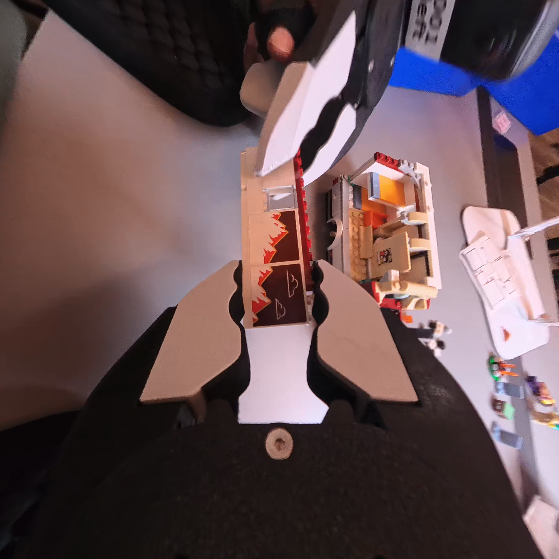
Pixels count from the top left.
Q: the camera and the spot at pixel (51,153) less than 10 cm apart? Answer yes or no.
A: no
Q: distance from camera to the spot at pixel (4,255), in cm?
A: 13.6 cm
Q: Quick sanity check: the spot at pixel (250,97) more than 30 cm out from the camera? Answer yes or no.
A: no
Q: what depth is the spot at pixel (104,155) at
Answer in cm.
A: 16.7 cm
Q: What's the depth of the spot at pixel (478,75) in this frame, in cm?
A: 14.6 cm
